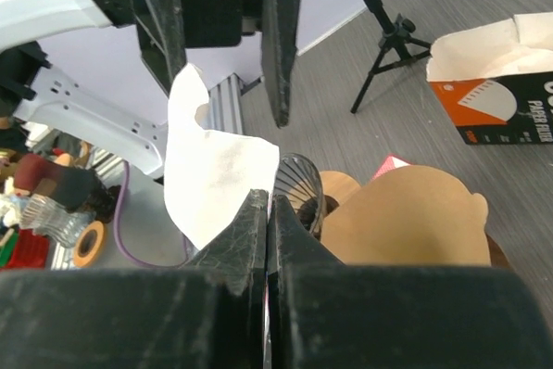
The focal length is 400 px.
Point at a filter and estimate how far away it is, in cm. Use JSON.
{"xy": [490, 98], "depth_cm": 37.9}
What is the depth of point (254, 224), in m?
0.108
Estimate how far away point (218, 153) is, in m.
0.171
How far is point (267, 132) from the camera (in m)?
0.711
